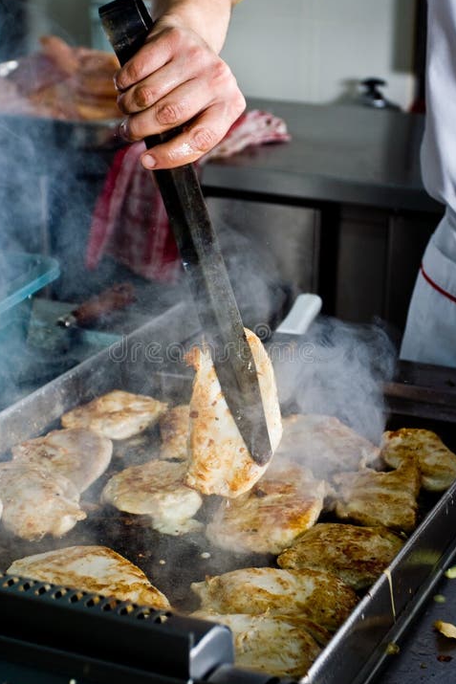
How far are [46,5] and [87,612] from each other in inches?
255

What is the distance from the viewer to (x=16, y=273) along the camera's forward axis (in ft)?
7.98

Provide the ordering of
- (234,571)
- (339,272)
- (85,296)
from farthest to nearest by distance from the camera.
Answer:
(339,272) → (85,296) → (234,571)

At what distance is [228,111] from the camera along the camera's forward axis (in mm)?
1800

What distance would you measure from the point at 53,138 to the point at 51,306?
2.14 metres

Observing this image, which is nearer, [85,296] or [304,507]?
[304,507]

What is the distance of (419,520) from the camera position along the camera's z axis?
82.4 inches

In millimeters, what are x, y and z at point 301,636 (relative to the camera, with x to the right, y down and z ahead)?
(117, 468, 1601)

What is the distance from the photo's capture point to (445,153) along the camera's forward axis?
261cm

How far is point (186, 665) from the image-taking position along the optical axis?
3.85ft

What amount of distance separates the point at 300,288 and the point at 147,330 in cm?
208

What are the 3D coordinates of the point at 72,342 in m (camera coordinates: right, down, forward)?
(-0.41, 0.00, 2.62)

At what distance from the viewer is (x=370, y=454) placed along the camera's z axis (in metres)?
2.30

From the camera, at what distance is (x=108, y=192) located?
4.32 meters

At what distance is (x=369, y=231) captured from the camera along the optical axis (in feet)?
14.2

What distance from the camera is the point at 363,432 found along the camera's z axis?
2425 mm

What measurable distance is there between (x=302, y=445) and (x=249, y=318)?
0.58 meters

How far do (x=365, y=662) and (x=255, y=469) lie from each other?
584 millimetres

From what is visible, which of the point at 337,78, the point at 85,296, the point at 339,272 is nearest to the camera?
the point at 85,296

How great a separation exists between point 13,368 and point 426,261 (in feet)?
4.01

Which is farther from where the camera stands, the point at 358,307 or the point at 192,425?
the point at 358,307

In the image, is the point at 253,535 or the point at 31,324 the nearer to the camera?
the point at 253,535

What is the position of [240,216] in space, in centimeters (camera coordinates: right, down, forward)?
(6, -57, 456)
